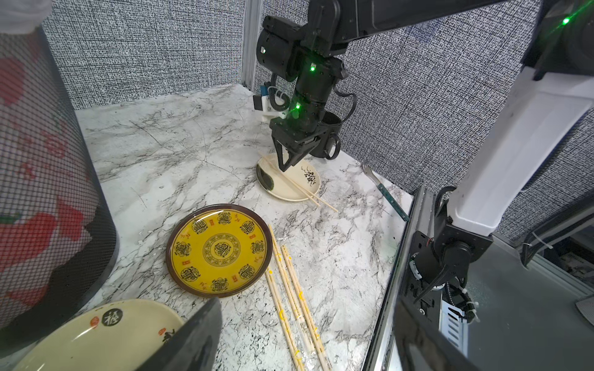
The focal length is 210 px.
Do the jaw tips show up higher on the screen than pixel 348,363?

yes

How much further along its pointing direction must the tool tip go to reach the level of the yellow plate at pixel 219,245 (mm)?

around 188 mm

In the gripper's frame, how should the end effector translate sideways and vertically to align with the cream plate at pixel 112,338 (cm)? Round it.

20 cm left, 14 cm down

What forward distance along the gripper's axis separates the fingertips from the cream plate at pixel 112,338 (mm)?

around 66 mm

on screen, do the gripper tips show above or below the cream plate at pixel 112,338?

above

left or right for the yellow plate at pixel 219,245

left

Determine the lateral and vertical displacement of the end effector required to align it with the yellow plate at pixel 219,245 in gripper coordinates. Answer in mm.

130 mm left, 130 mm down

